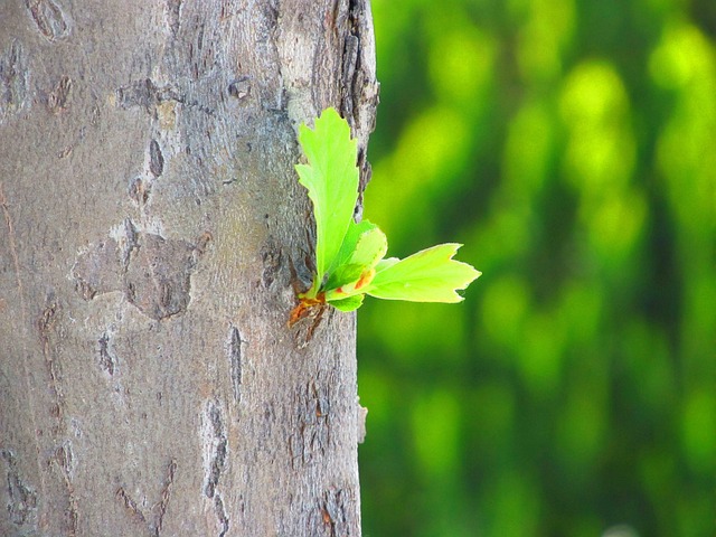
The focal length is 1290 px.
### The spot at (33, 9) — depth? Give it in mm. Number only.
319

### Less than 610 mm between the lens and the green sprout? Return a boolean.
true

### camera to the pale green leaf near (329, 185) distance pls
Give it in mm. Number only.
321

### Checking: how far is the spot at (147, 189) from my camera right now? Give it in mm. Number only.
316

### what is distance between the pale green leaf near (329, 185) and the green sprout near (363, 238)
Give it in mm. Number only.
16

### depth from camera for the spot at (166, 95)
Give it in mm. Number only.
317

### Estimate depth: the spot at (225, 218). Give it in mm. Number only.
320

